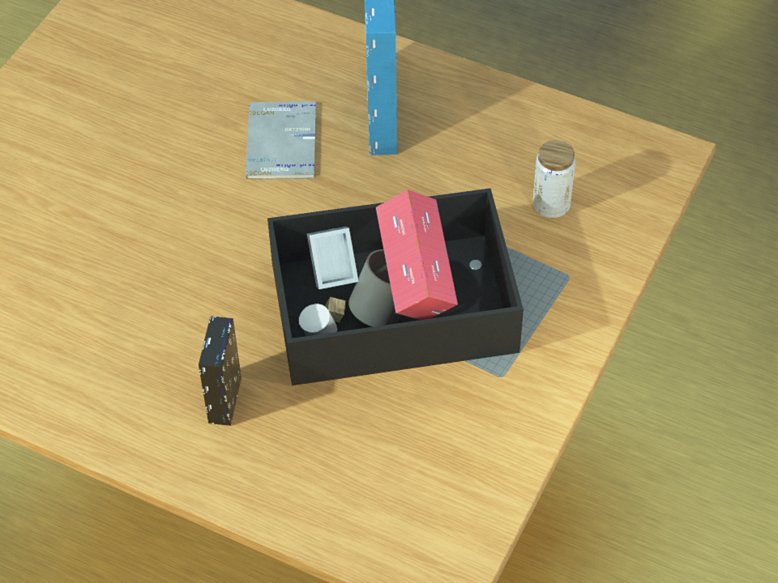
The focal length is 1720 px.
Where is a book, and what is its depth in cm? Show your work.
Location: (281, 140)
Edge pixels: (247, 140), (314, 140)
Apparent size = 314 - 247 = 67 px
True size: about 12.2 cm
Depth = focal length * true size / apparent size = 1720 * 12.2 / 67 = 313.2 cm
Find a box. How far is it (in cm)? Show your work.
Location: (416, 256)
Edge pixels: (403, 192), (428, 318)
Apparent size = sqrt((428 - 403)^2 + (318 - 192)^2) = 128 px
True size: about 20.8 cm
Depth = focal length * true size / apparent size = 1720 * 20.8 / 128 = 279.5 cm
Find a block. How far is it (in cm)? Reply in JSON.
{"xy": [335, 308], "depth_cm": 285.1}
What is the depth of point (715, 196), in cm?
384.6
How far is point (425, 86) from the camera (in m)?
3.217
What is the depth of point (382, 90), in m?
2.979
